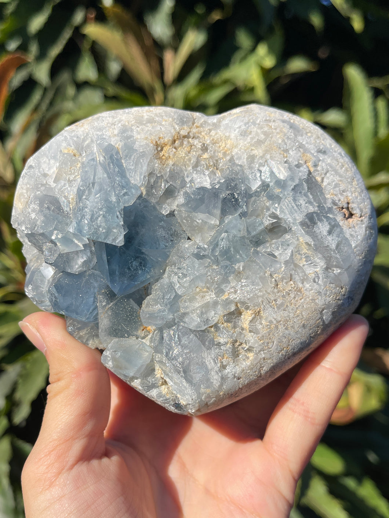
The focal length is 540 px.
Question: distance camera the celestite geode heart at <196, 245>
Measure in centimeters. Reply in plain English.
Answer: The camera is separated from the celestite geode heart at <196, 245> by 18 cm.

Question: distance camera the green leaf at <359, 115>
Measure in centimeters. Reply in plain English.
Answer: The camera is separated from the green leaf at <359, 115> by 32 cm.

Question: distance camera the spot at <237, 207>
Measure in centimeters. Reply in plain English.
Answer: The camera is separated from the spot at <237, 207> by 18 cm.

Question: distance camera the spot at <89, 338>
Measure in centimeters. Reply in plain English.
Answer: The camera is separated from the spot at <89, 338> by 19 cm.

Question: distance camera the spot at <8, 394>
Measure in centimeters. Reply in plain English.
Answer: The camera is separated from the spot at <8, 394> by 28 cm.

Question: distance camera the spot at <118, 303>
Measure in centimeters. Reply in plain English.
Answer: The camera is separated from the spot at <118, 303> by 18 cm.

